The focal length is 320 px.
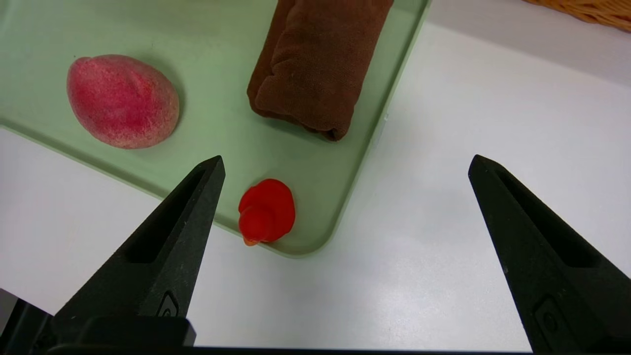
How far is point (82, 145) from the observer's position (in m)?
0.294

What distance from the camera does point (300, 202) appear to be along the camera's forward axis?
26.9cm

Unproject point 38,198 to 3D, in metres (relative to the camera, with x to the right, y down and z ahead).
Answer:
(-0.264, 0.018, 0.299)

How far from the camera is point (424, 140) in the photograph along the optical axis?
0.264m

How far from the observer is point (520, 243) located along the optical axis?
0.278ft

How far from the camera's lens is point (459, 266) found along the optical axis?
255 millimetres

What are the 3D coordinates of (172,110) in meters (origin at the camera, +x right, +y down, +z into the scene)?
(-0.118, -0.056, 0.259)

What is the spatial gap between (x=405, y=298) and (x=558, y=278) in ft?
0.666

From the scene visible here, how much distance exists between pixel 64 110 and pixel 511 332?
0.434m

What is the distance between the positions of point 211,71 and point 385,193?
18.7 cm

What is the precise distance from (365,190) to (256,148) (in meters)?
0.099

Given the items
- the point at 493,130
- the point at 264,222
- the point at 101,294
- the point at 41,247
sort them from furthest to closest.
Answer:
the point at 41,247, the point at 493,130, the point at 264,222, the point at 101,294

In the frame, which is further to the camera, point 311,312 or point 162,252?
point 311,312

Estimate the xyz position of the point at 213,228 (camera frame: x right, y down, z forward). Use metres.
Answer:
(-0.092, 0.043, 0.279)

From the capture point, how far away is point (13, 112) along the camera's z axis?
0.304 m

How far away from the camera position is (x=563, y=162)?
0.252m

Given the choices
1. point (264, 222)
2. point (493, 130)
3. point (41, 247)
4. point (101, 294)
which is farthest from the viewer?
point (41, 247)

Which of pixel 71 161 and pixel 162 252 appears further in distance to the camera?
pixel 71 161

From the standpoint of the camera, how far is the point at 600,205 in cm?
24.7

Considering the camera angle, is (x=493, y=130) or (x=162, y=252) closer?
(x=162, y=252)

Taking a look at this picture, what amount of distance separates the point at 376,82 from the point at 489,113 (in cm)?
9.6

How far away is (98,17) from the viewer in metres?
0.301

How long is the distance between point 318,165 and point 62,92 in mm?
254
